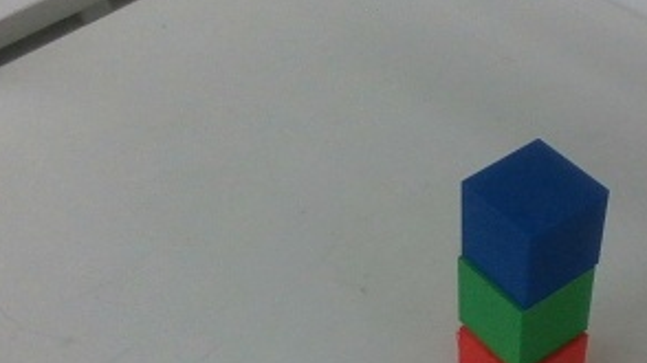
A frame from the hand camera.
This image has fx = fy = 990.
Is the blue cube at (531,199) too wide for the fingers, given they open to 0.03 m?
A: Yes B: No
A: Yes
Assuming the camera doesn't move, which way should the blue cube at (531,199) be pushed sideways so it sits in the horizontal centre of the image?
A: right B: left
B: left
